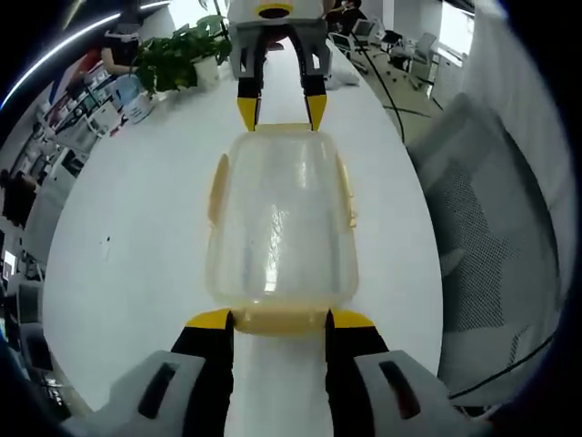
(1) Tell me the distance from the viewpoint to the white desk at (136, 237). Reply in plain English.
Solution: About 0.265 m from the camera.
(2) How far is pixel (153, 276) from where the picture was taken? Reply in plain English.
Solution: I'd say 0.231 m.
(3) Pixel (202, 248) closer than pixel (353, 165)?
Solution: Yes
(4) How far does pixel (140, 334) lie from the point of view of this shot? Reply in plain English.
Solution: Its depth is about 0.189 m.
